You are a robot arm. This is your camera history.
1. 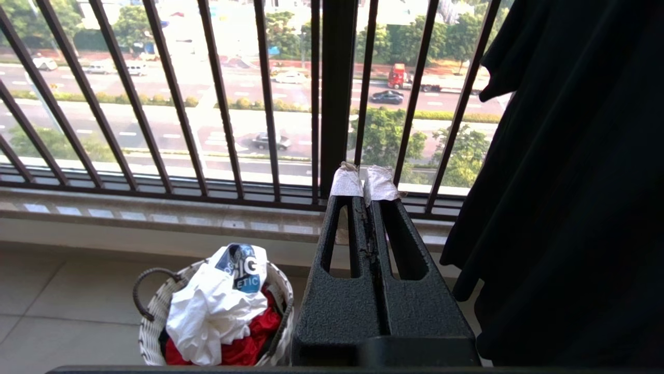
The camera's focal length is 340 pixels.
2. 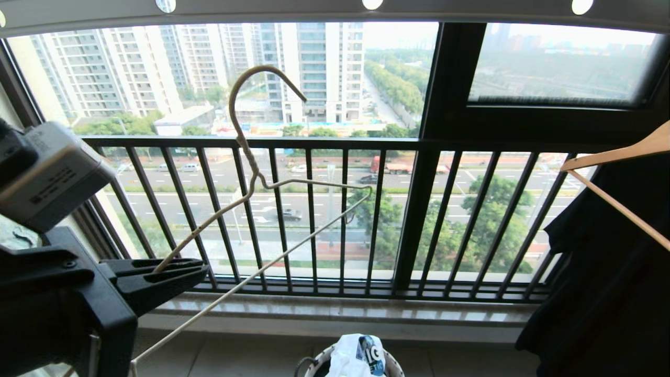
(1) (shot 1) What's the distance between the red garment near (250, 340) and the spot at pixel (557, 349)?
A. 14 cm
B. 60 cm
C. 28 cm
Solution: B. 60 cm
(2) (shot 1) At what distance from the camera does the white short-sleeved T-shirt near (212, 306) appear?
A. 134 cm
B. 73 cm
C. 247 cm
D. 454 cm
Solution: B. 73 cm
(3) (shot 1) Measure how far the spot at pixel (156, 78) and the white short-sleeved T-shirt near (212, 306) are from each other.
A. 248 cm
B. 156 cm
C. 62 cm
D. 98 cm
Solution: C. 62 cm
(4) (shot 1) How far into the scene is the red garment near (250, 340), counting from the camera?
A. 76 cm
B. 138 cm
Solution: A. 76 cm
